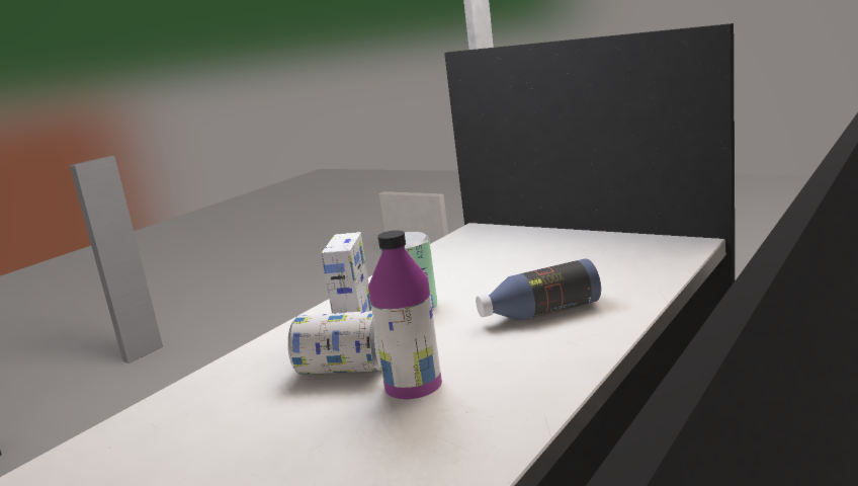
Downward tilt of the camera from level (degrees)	17
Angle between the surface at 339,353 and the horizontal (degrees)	87
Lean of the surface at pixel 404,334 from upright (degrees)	0
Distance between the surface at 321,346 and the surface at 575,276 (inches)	14
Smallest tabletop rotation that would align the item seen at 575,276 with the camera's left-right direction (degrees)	18
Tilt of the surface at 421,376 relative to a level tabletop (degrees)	90
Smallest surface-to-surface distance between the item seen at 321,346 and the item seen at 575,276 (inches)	5
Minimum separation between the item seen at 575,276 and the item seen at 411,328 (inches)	5
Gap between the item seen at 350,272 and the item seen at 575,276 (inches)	6
